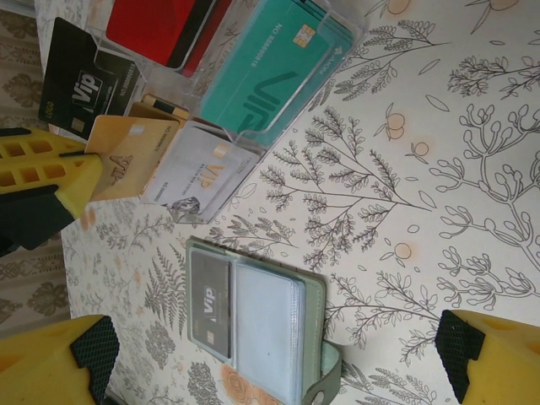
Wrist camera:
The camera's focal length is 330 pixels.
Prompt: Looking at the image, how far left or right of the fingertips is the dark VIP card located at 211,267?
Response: left 53 millimeters

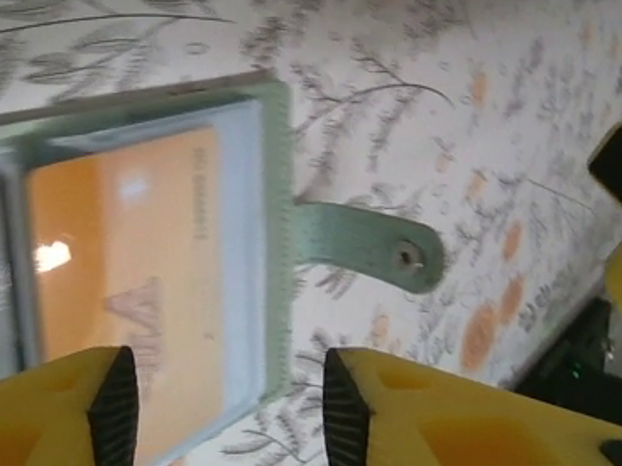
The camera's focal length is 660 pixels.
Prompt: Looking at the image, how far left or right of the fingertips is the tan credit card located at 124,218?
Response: left 24 millimeters

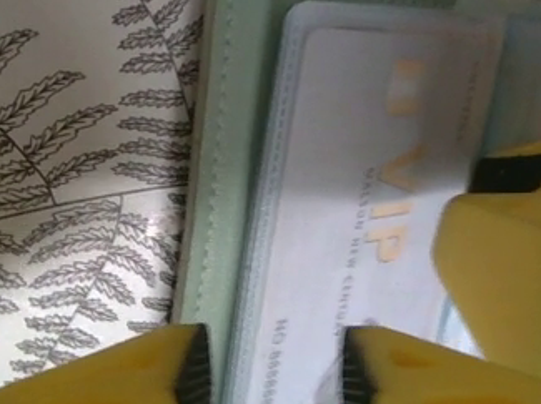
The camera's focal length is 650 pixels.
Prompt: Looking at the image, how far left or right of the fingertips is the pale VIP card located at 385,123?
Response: right 22 millimeters

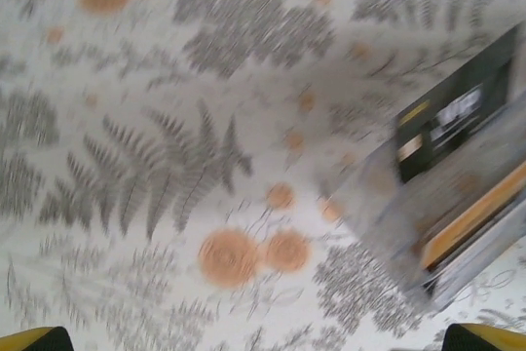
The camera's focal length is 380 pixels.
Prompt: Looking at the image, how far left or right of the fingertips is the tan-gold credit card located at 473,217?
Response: right 117 millimeters

